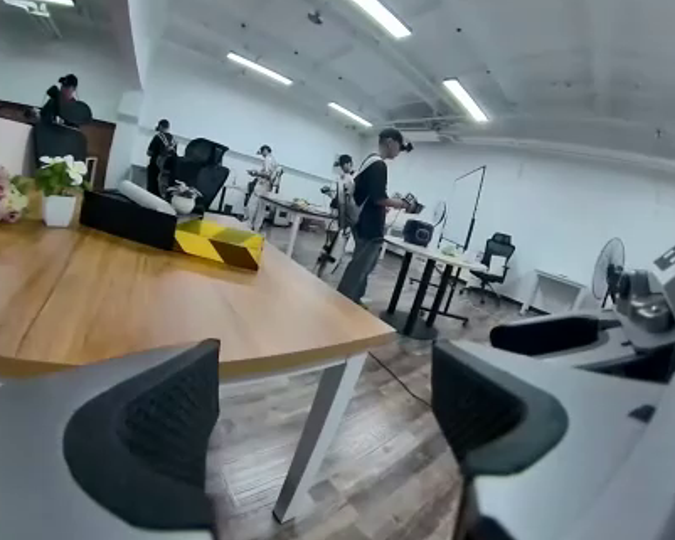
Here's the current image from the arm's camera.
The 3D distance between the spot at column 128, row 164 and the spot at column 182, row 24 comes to 2.59 metres.
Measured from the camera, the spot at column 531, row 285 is 3.81 metres away.
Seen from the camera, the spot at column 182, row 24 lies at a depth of 2.54 metres.
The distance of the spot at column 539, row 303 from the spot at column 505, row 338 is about 4.77 metres.
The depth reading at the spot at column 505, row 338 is 0.21 metres.
